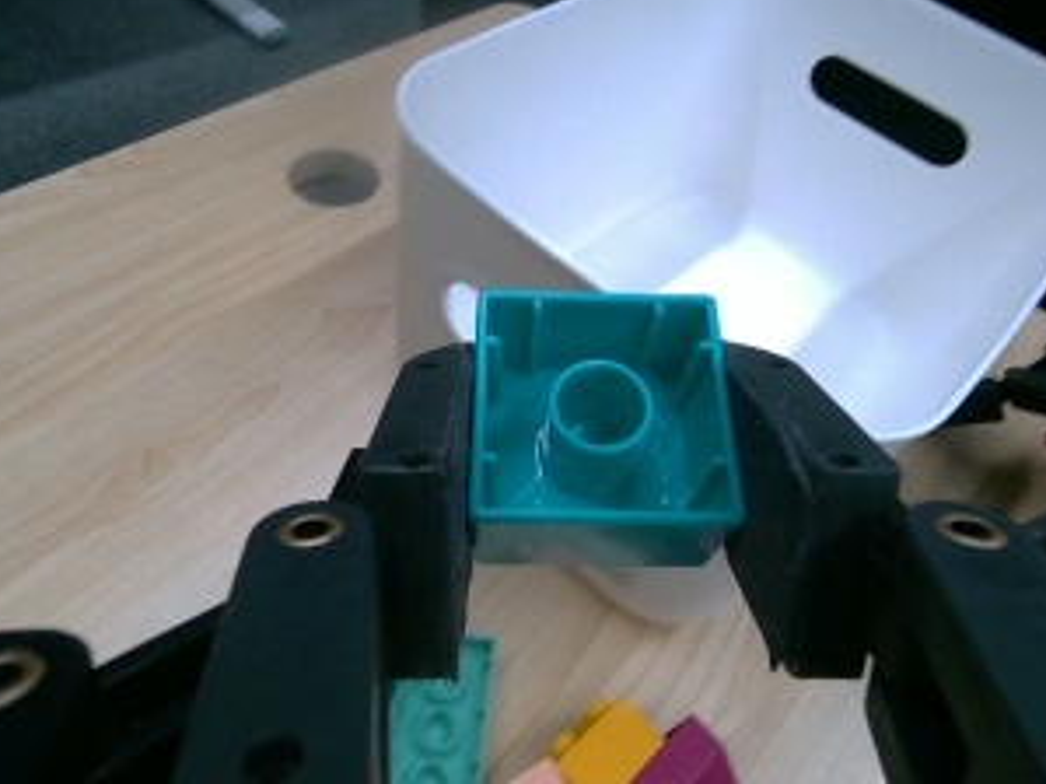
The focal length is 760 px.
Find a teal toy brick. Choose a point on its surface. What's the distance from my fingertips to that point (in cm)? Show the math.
Where the fingertips would meet: pixel (583, 415), depth ≈ 11.4 cm
Teal toy brick: pixel (638, 502), depth ≈ 9.6 cm
Ahead = object depth − fingertip depth = 9.6 − 11.4 = -1.8 cm
Right of the fingertips ≈ 0.6 cm
Down from the fingertips ≈ 1.0 cm
Distance = √(ahead² + right² + down²) = √((-1.8)² + 0.6² + 1.0²) = 2.1 cm
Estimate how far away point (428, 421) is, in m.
0.084
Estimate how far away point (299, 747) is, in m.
0.049
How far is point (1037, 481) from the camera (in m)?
0.369
